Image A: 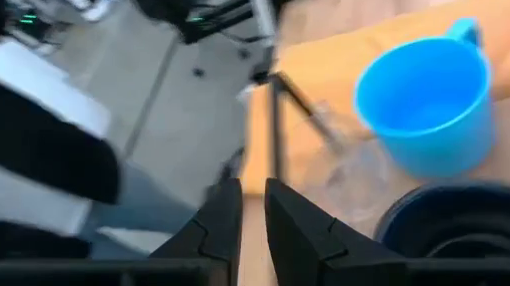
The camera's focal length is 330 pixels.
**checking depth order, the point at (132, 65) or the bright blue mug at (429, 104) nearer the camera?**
the bright blue mug at (429, 104)

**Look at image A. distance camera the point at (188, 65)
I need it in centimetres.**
around 242.1 cm

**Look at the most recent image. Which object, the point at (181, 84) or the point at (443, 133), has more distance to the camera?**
the point at (181, 84)

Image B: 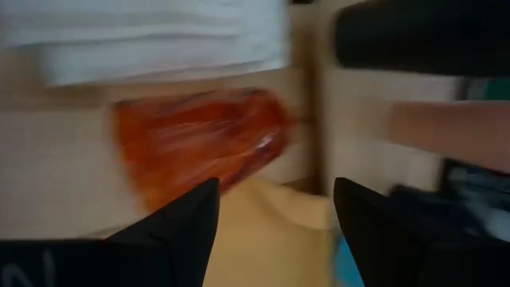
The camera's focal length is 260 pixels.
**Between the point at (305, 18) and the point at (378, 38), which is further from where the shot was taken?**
the point at (305, 18)

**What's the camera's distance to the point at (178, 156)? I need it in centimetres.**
around 17.2 cm

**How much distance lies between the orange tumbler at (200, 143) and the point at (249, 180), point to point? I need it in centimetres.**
around 12.3 cm

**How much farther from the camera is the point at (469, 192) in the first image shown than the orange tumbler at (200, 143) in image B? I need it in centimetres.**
2.9 cm

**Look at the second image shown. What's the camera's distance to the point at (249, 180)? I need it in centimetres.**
around 29.0 cm

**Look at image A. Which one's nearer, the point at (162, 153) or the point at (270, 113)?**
the point at (270, 113)

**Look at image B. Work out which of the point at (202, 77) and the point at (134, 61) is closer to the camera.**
the point at (134, 61)

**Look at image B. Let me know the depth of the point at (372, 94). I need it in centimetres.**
around 33.7 cm

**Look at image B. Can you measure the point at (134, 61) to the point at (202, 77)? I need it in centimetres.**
around 5.9 cm

